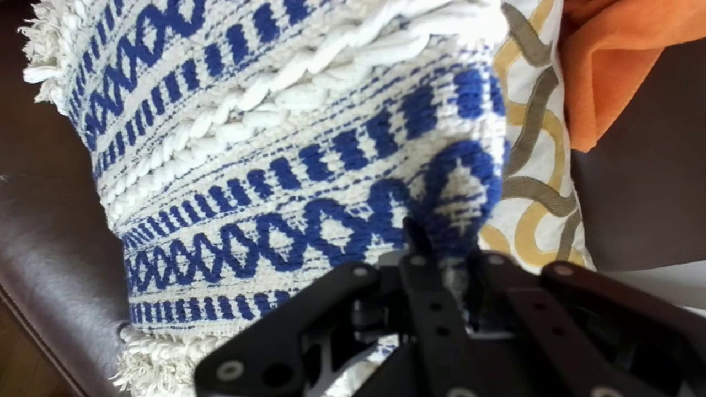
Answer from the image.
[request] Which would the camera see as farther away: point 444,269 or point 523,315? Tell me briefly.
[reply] Point 444,269, by depth.
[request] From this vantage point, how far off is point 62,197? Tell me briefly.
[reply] About 0.493 meters from the camera.
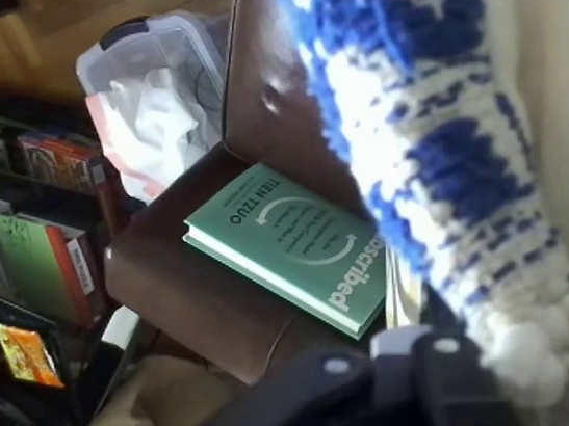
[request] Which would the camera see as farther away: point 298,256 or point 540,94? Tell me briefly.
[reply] Point 298,256, by depth.
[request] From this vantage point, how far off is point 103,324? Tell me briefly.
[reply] About 1.638 meters from the camera.
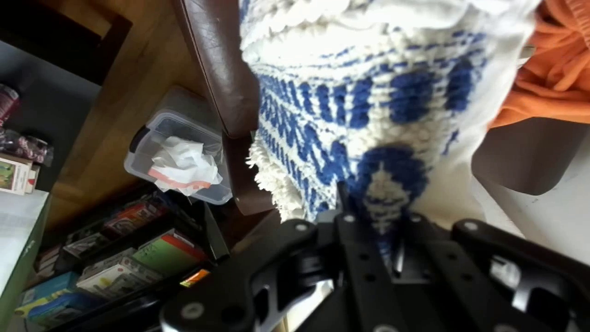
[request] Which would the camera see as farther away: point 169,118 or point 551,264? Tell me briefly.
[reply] Point 169,118, by depth.
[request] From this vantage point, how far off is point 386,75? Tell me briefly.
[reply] About 0.122 meters from the camera.
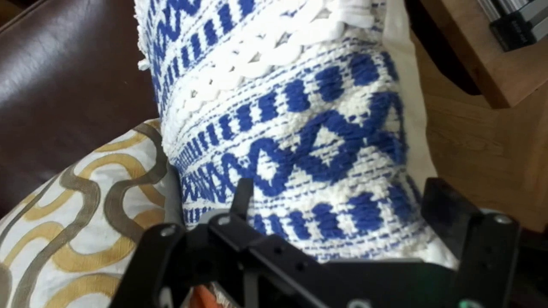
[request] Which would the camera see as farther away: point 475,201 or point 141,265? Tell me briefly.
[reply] Point 475,201, by depth.
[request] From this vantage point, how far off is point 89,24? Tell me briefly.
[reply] About 0.563 meters from the camera.
